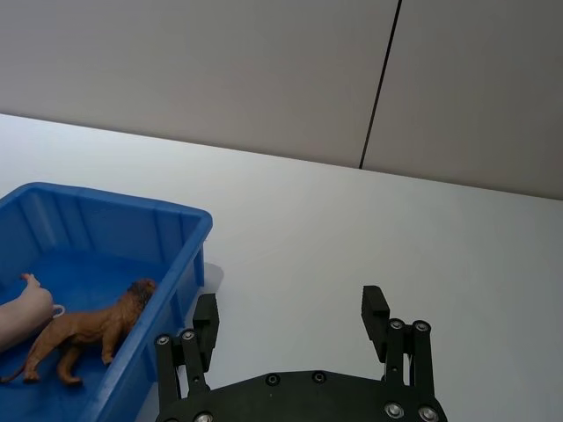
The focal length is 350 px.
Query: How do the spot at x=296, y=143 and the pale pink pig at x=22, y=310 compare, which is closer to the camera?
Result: It looks like the pale pink pig at x=22, y=310 is nearer.
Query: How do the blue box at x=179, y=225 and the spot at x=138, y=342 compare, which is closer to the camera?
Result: It looks like the spot at x=138, y=342 is nearer.
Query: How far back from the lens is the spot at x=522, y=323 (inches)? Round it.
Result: Looks like 12 in.
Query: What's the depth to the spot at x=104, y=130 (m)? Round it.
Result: Estimated at 0.55 m.
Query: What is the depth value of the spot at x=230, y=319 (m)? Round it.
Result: It's 0.30 m away.
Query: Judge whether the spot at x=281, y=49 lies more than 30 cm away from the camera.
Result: Yes.
